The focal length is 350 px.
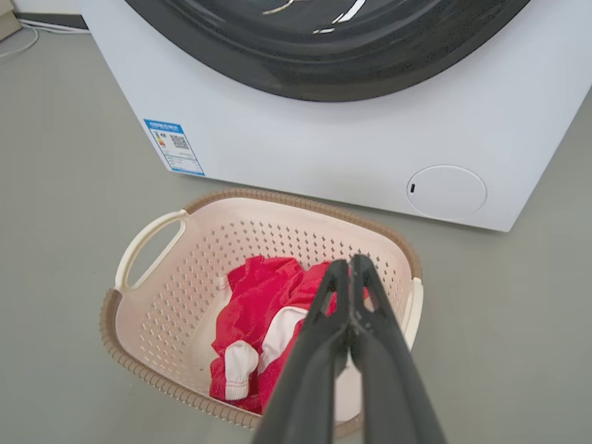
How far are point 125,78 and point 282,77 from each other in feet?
0.952

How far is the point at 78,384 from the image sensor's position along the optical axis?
49.8 centimetres

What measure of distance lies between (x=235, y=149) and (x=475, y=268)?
42.9cm

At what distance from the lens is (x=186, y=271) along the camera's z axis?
18.81 inches

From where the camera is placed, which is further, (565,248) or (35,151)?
(35,151)

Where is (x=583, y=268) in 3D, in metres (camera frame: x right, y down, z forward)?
(0.445, 0.071, 0.493)

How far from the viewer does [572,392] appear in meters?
0.387

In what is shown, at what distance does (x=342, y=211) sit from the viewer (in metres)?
0.443

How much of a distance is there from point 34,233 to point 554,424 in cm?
87.2

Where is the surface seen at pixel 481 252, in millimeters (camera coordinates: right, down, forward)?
(298, 48, 540)

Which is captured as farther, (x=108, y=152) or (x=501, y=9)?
(x=108, y=152)

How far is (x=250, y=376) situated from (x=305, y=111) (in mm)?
336

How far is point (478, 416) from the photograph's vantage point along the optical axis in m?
0.390

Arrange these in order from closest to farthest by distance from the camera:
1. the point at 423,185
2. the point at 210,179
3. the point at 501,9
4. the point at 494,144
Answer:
the point at 501,9 → the point at 494,144 → the point at 423,185 → the point at 210,179

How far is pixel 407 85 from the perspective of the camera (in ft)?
1.263

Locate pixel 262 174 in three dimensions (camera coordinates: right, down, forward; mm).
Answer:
(-56, -81, 630)

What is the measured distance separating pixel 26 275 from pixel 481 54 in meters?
0.743

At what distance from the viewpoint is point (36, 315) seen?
582 mm

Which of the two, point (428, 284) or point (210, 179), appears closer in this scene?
point (428, 284)

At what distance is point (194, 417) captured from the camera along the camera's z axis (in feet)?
1.455

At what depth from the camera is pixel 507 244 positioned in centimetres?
54.2

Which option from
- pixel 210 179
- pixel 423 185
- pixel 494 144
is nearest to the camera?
pixel 494 144

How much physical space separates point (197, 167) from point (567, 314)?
0.649 m
